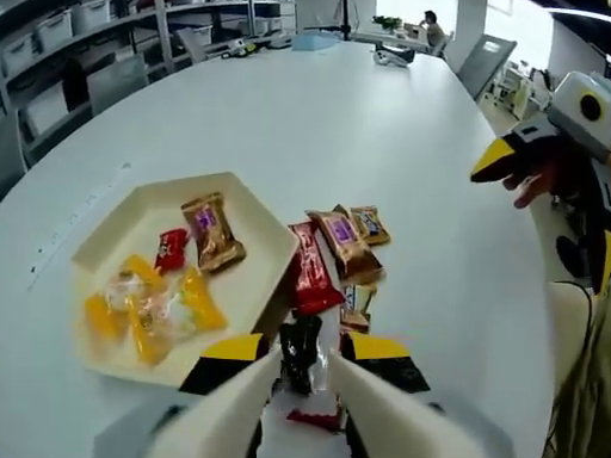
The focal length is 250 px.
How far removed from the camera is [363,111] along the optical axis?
0.418 m

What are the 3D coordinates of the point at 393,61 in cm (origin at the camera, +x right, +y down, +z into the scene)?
(33.2, -62.5, 75.1)

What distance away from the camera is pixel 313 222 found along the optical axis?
0.218m

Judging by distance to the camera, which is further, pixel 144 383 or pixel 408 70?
pixel 408 70

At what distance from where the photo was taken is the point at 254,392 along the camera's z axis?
0.072 metres

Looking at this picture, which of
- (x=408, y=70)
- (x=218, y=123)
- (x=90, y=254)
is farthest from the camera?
(x=408, y=70)

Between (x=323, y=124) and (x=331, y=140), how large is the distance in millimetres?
53

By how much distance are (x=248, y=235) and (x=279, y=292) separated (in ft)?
0.205

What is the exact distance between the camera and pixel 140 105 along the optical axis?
563 millimetres

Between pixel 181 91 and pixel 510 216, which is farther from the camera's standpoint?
pixel 181 91

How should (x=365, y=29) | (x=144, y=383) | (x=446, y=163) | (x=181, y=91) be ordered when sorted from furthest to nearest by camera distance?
(x=365, y=29) > (x=181, y=91) > (x=446, y=163) > (x=144, y=383)

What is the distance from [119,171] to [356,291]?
38.4 cm

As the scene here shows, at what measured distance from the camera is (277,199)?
0.838ft

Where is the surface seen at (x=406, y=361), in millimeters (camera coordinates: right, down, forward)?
(36, 48, 76)

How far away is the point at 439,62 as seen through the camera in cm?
104.1

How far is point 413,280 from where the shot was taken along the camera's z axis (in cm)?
18.9

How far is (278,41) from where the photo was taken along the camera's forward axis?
999 millimetres

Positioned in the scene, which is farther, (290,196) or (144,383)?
(290,196)

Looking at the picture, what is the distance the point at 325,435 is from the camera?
0.377 feet

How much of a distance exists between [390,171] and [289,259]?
0.192 m

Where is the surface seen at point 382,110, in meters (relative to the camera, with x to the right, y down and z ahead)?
(0.147, -0.224, 0.425)

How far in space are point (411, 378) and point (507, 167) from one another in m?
0.174

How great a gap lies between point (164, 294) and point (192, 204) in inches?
3.89
